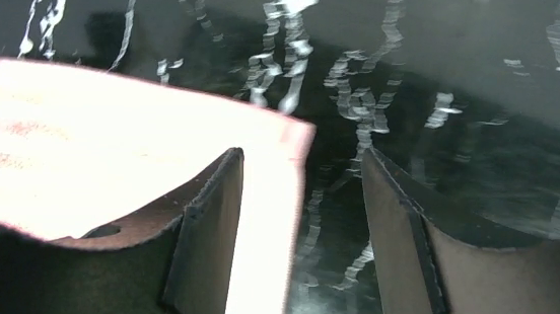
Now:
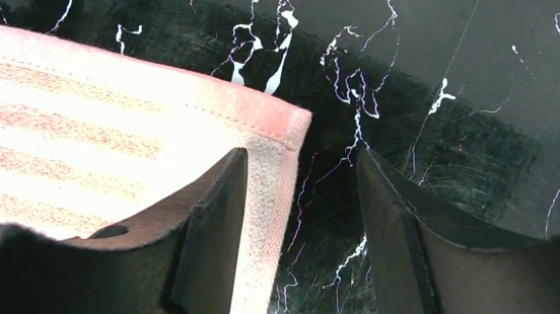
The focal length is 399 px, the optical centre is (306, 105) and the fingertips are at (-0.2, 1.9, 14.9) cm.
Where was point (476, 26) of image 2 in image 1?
[474, 44]
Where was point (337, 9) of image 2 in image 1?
[344, 37]
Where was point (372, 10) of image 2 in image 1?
[375, 36]
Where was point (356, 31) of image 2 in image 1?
[363, 55]
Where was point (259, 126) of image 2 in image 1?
[266, 139]
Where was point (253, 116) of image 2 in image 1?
[260, 131]
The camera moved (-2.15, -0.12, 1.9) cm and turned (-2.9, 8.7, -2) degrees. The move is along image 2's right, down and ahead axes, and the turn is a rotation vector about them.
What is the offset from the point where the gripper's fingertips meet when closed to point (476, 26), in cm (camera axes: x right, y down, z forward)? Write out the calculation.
Same point in image 1: (474, 44)
Lens distortion: small
With the camera's turn undone = (474, 44) rotated by (2.9, -8.7, 2) degrees = (410, 31)
Parallax in x = 410 - 476 = -66 px
Pixels from centre = 410 - 306 = 104 px
Depth = (focal length * move right - pixels from centre * move ahead) / parallax = (399 * (-2.15) - 104 * 1.9) / (-66) = (-857.85 - 197.6) / (-66) = -1055.45 / (-66) = 16.0 cm
Right of the camera = (x - centre x) * depth / focal length = (476 - 306) * 16.0 / 399 = 6.8 cm
Down from the camera = (y - centre y) * depth / focal length = (26 - 105) * 16.0 / 399 = -3.2 cm
Offset = (right, down, depth) - fingertips = (6.8, -3.2, 16.0) - (-0.2, 1.9, 14.9) = (7.0, -5.1, 1.1) cm
Would closing now pinch that exact spot? no
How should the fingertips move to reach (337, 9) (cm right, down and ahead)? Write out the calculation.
Same point in image 1: (344, 37)
Lens distortion: small
With the camera's turn undone = (344, 37) rotated by (2.9, -8.7, 2) degrees = (286, 17)
Parallax in x = 286 - 337 = -51 px
Pixels from centre = 286 - 306 = -20 px
Depth = (focal length * move right - pixels from centre * move ahead) / parallax = (399 * (-2.15) - (-20) * 1.9) / (-51) = (-857.85 - (-38)) / (-51) = -819.85 / (-51) = 16.1 cm
Right of the camera = (x - centre x) * depth / focal length = (337 - 306) * 16.1 / 399 = 1.3 cm
Down from the camera = (y - centre y) * depth / focal length = (9 - 105) * 16.1 / 399 = -3.9 cm
Offset = (right, down, depth) - fingertips = (1.3, -3.9, 16.1) - (-0.2, 1.9, 14.9) = (1.5, -5.8, 1.2) cm
Would closing now pinch that exact spot? no
